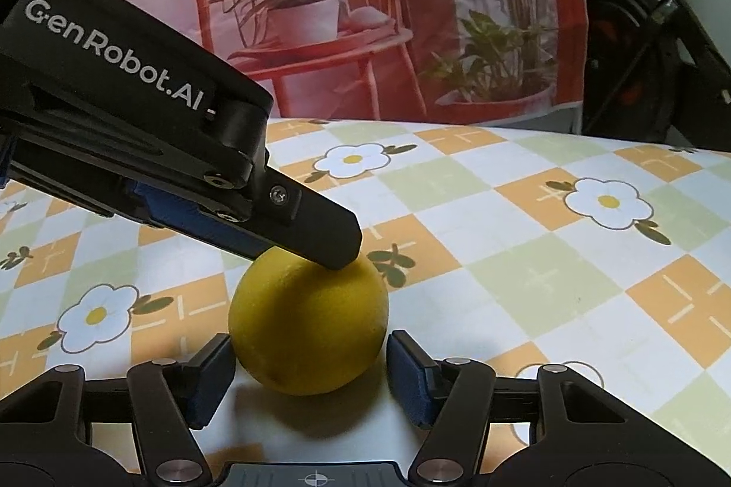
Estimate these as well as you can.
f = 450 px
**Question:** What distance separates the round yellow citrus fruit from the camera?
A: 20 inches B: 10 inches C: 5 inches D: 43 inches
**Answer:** C

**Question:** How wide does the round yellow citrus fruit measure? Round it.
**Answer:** 2 inches

